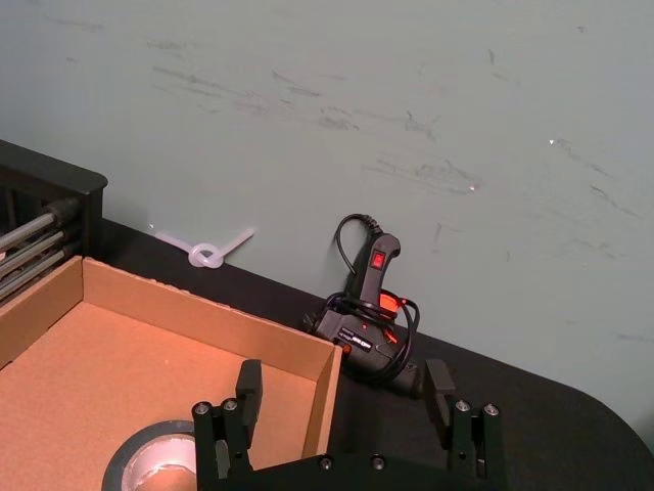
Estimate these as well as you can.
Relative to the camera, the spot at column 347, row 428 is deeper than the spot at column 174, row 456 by 58mm.
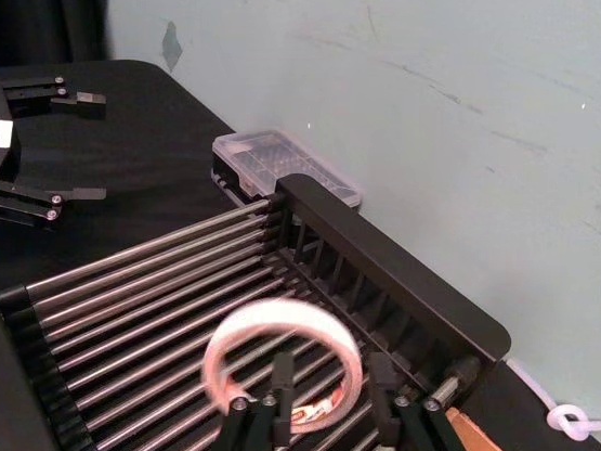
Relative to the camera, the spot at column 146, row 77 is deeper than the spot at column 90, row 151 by 197mm.
